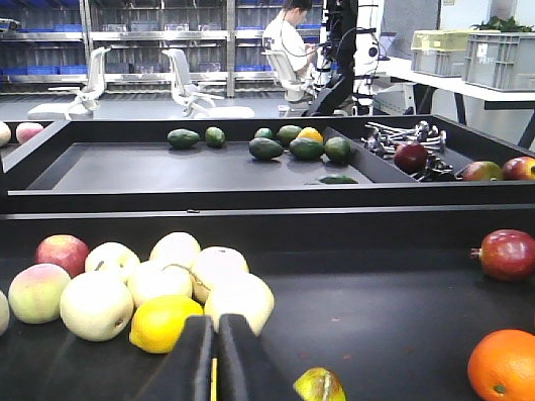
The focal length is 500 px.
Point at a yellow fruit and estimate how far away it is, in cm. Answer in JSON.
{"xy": [158, 318], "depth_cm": 56.6}
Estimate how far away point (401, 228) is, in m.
0.83
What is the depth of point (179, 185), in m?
1.19
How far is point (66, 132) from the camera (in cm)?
150.0
